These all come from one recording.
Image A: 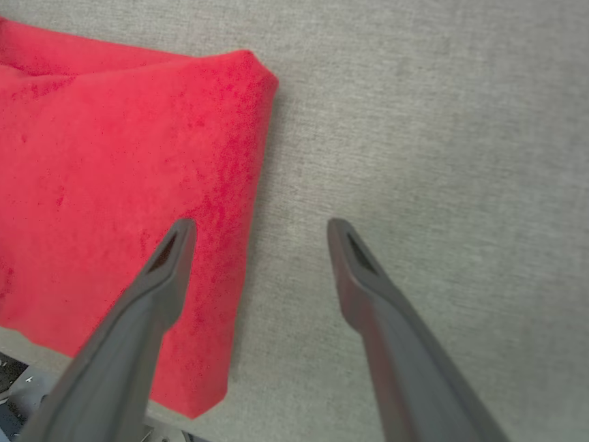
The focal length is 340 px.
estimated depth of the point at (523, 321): 15.1 centimetres.
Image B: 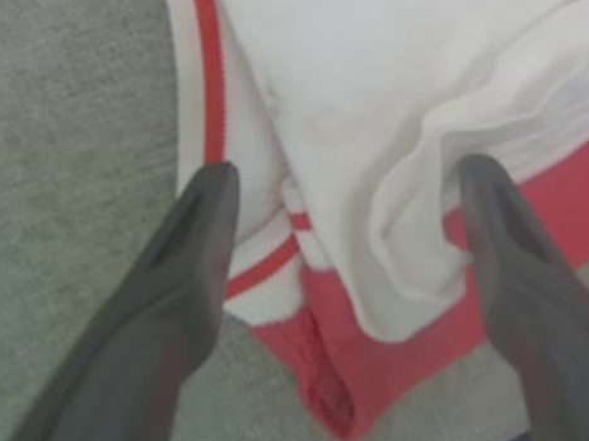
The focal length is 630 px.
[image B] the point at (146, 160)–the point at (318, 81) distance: 3.6 centimetres.
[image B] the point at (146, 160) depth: 12.3 centimetres.
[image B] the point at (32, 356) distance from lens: 12.3 centimetres.
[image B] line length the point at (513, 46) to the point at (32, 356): 10.8 centimetres.
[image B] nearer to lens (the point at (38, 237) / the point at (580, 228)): The point at (38, 237).
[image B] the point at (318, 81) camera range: 11.5 centimetres.
